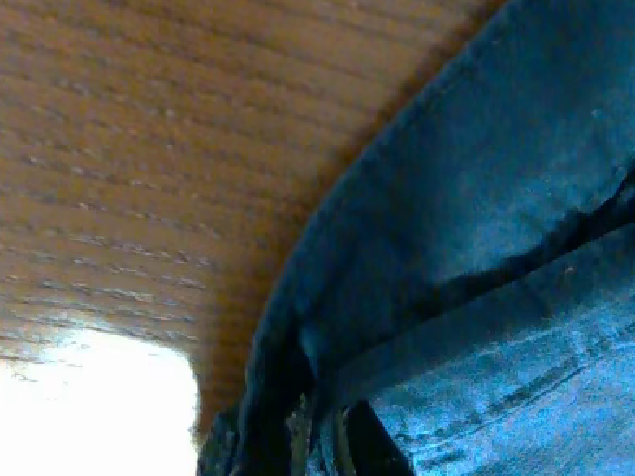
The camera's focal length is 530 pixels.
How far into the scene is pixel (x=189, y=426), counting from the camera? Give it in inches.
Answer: 3.7 inches
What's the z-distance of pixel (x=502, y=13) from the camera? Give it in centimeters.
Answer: 7.4 centimeters
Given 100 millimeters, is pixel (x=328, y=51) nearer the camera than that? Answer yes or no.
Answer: yes
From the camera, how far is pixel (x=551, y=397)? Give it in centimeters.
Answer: 10.2 centimeters
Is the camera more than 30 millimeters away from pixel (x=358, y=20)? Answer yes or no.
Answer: yes
